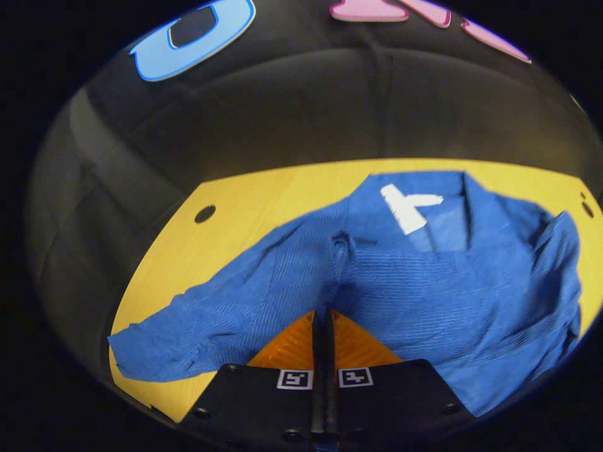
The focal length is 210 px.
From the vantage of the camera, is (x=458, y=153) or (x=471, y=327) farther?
(x=458, y=153)

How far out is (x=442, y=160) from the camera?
0.307m

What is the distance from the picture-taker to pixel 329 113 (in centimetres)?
29.9

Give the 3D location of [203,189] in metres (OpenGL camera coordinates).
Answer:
(-0.295, 0.123, -0.548)

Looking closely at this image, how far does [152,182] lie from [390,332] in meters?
0.807

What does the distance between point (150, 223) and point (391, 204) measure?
2.863 feet

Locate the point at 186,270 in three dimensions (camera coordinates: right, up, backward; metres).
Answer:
(-0.217, -0.091, -0.327)

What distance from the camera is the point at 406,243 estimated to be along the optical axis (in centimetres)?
22.0

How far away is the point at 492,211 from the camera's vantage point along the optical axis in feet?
0.619

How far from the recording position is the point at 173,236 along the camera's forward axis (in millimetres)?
435

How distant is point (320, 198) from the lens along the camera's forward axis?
33.5cm

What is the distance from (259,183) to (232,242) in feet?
0.592

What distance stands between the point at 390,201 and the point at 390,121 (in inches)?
6.47

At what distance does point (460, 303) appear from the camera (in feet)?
0.442

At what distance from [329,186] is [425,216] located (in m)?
0.176

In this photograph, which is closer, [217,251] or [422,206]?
[422,206]

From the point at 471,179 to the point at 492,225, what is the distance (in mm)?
105

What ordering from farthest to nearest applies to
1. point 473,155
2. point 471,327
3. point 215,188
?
point 215,188
point 473,155
point 471,327

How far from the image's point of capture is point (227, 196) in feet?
1.502

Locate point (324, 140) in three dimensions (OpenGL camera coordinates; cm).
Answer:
(4.1, 18.7, -35.7)

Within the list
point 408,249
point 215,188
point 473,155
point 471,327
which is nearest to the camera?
point 471,327

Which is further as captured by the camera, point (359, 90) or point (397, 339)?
point (359, 90)

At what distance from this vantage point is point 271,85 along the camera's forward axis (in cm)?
26.7
